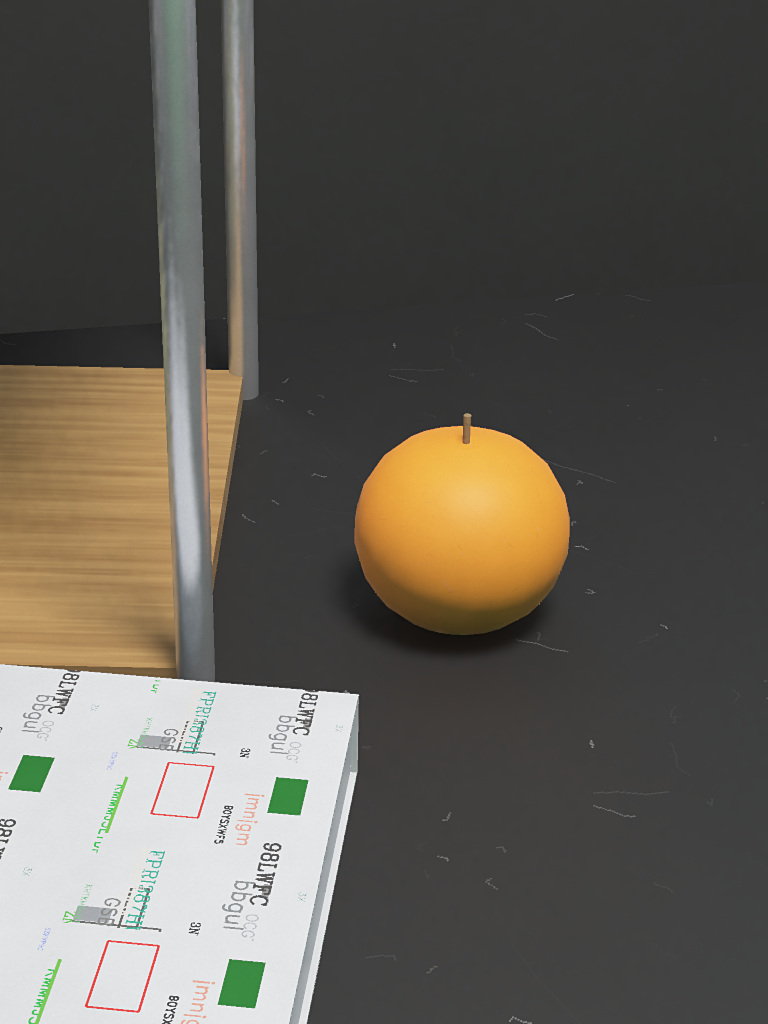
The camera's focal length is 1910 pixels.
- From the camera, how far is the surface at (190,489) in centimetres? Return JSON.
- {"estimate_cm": 57.7}
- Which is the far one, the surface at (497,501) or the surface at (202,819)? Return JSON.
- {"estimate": "surface at (497,501)"}
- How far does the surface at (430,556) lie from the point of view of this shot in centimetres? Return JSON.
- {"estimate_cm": 61.9}
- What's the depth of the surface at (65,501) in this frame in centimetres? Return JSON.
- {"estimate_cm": 70.8}
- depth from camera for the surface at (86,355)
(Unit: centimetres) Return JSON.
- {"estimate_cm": 83.9}
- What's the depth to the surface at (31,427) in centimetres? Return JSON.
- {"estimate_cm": 75.7}
